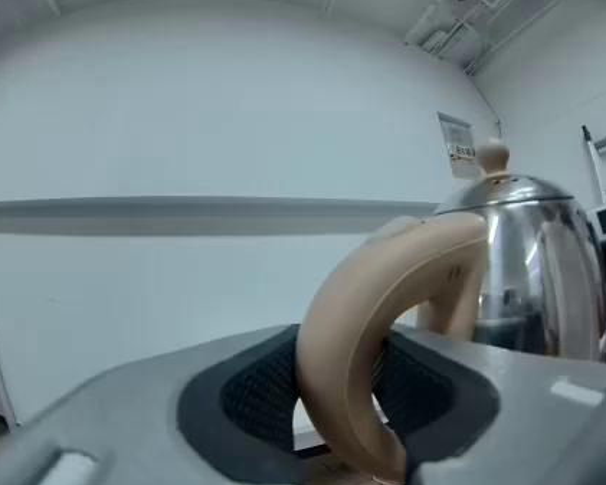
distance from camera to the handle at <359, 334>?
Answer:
8.7 cm.
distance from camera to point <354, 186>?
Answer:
102.1 cm.
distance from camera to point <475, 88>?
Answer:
149.4 cm.
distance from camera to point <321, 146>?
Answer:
100.2 cm.
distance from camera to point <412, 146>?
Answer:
115.0 cm.
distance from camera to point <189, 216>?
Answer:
98.7 cm.
